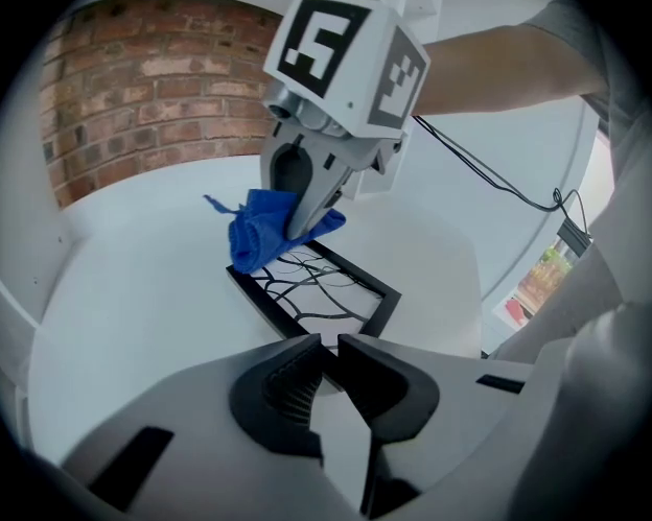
Along the viewing direction, how far away is point (282, 220)?

roughly 14.8 cm

Between the cloth at pixel (262, 232) and point (262, 223), how far is it?

roughly 0.7 cm

What's the z-distance of the cloth at pixel (262, 232) from the camera?

roughly 12.8 cm

Point (231, 275) or point (262, 223), which one's closer?

point (262, 223)

